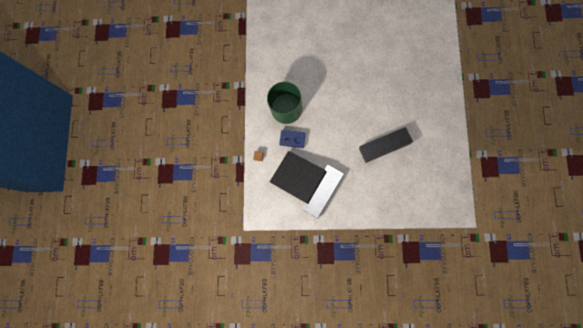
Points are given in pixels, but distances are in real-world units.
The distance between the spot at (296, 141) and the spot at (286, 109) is 0.091 metres.
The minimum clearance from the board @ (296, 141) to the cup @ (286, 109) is 0.020 metres.
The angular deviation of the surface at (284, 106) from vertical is 90°.
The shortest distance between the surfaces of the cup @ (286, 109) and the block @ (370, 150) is 0.172 metres.
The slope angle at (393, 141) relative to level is 0°.
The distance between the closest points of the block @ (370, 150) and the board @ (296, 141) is 0.138 metres.
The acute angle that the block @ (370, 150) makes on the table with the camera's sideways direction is 22°.
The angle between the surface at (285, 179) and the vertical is 77°.
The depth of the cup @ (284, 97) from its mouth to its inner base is 0.078 metres.
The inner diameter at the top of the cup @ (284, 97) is 0.080 metres.
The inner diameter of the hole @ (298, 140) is 0.019 metres.
